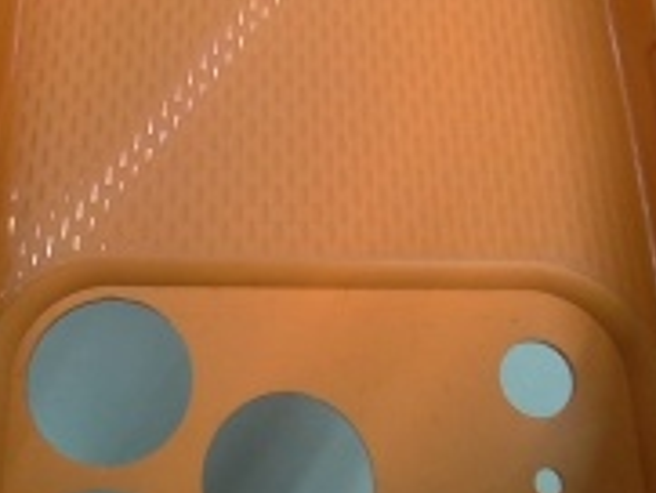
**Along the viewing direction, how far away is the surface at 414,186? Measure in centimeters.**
around 7.9 cm

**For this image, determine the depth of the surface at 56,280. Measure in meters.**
around 0.071 m

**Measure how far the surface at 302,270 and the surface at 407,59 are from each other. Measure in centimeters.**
around 2.6 cm

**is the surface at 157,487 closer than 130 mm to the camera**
yes

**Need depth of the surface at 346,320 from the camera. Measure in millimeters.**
around 74 mm

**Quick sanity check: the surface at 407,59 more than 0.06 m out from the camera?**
yes

